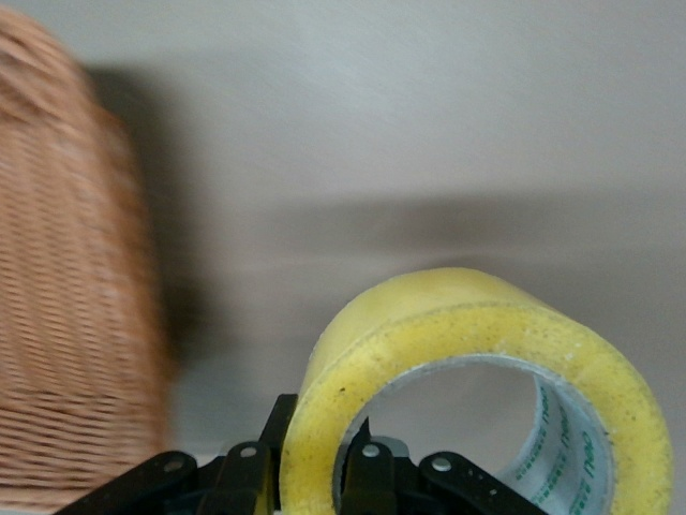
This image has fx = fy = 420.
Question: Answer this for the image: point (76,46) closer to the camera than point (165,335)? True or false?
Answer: True

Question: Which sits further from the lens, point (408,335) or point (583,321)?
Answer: Point (583,321)

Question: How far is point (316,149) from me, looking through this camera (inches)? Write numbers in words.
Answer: Eight inches

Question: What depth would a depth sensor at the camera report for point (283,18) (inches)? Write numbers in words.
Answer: Eight inches

